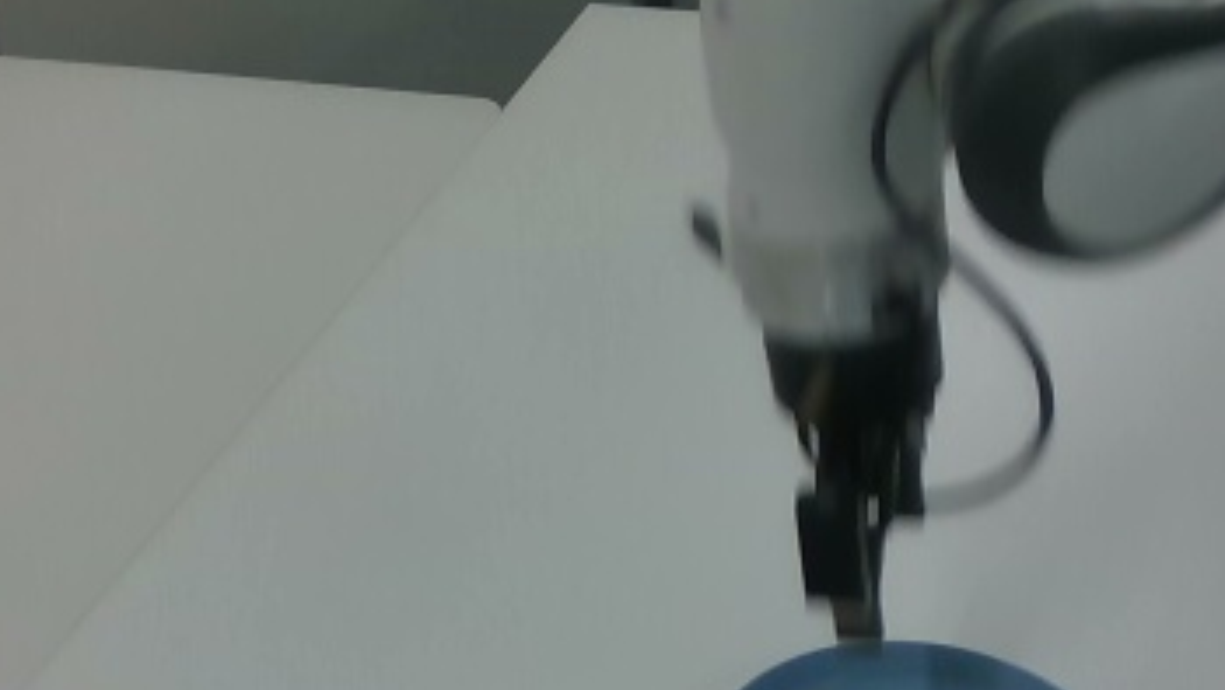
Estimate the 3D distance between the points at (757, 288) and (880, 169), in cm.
7.5
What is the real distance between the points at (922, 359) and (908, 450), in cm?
9.6
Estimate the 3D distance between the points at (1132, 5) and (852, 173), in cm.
13.0
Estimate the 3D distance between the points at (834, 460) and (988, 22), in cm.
21.5
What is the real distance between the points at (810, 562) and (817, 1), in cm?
24.6
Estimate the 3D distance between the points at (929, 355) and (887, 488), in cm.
6.6
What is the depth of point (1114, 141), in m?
0.721
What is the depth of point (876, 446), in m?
0.929
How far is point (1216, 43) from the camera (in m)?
0.716
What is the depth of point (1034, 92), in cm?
72.8
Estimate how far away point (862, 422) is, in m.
0.902
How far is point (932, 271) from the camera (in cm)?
86.6
